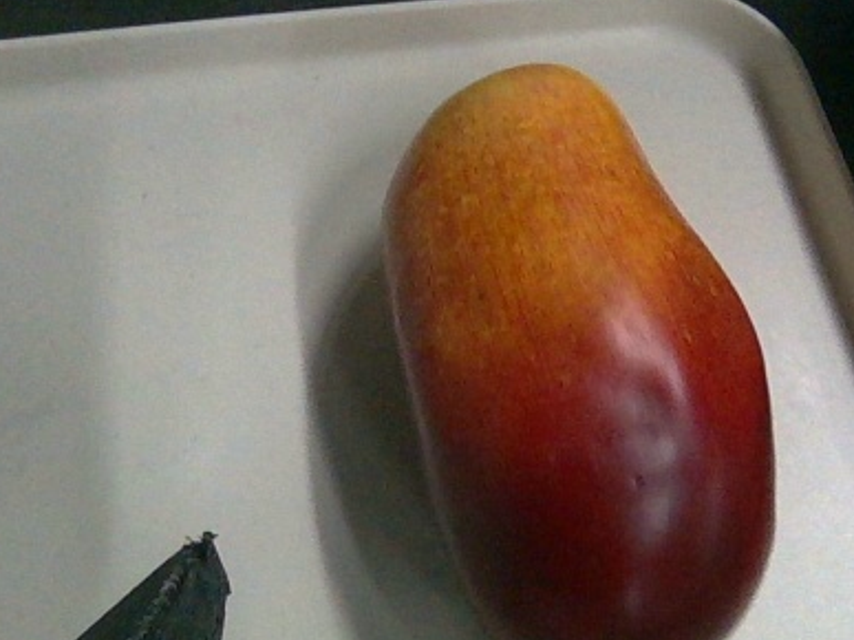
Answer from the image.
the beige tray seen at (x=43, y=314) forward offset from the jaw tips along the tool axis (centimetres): 9.4
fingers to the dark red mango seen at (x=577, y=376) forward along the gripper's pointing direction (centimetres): 3.3
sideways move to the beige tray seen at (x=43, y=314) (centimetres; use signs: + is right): -10.5
